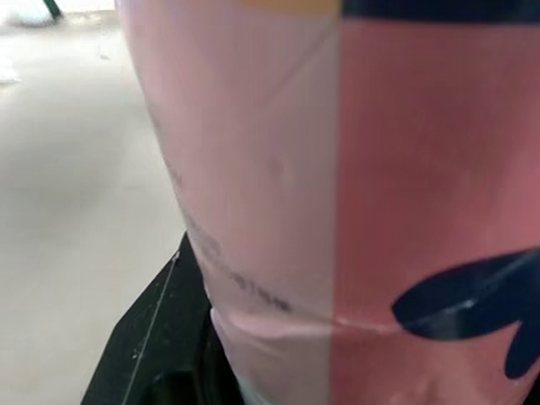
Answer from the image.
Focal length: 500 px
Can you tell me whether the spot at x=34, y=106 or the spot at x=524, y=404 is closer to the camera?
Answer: the spot at x=524, y=404
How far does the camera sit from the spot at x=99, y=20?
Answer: about 10.8 inches
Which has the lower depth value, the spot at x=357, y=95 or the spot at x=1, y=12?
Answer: the spot at x=357, y=95
